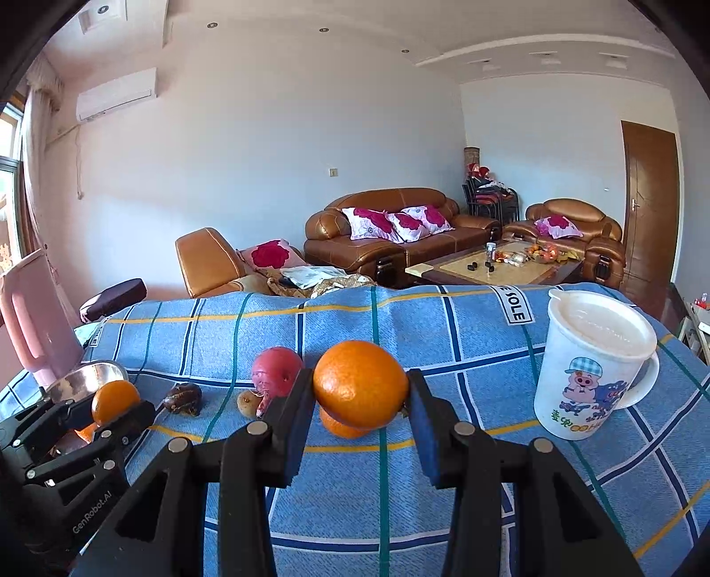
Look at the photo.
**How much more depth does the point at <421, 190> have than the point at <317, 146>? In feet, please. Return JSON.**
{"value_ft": 2.1}

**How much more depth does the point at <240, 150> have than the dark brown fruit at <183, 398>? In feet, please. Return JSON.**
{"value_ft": 5.9}

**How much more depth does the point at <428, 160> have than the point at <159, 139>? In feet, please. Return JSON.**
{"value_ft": 5.7}

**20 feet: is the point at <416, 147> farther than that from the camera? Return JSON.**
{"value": false}

